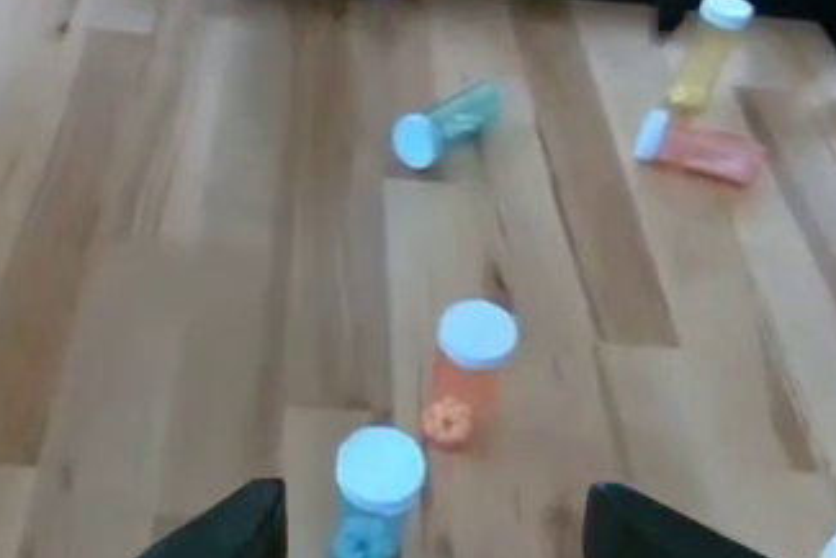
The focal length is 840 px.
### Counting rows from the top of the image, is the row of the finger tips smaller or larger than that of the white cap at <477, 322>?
Larger.

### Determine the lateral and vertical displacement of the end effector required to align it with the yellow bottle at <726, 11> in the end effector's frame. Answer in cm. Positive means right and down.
(17.5, -8.8)

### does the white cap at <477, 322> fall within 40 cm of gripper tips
Yes.

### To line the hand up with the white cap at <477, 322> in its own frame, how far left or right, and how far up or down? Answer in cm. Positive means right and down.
(2.4, 2.4)

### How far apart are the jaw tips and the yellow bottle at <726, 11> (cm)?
43.3

